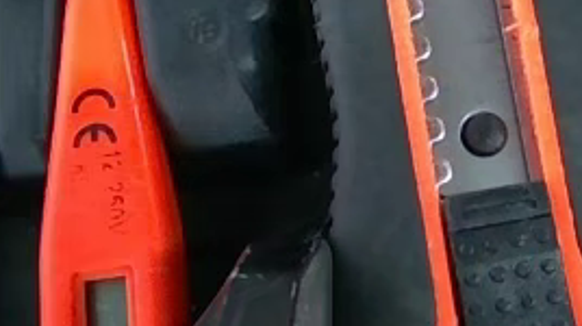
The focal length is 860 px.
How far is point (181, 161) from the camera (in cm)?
11.3
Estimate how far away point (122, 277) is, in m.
0.103
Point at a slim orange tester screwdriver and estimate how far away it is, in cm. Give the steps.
Pixel: (114, 292)
Endpoints: (45, 190), (171, 187)
Span in pixels = sqrt((171 - 45)^2 + (190 - 187)^2) = 126 px
True span ≈ 1.6 cm
Depth = focal length * true span / span in pixels = 860 * 1.6 / 126 = 10.9 cm
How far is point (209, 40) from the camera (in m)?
0.112
